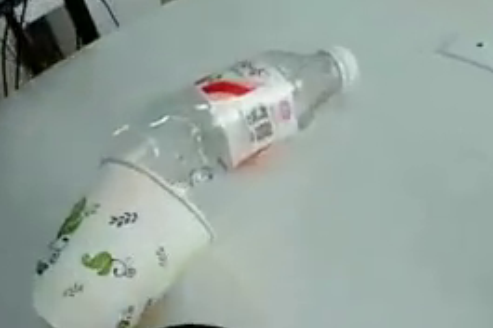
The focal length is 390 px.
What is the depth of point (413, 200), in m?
0.212
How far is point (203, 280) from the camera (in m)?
0.203
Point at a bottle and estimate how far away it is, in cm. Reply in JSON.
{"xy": [198, 133], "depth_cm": 22.6}
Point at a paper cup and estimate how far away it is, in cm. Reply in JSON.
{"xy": [129, 237], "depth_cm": 16.2}
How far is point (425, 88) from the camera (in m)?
0.284
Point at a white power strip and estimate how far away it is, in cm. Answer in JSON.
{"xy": [475, 51], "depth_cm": 31.4}
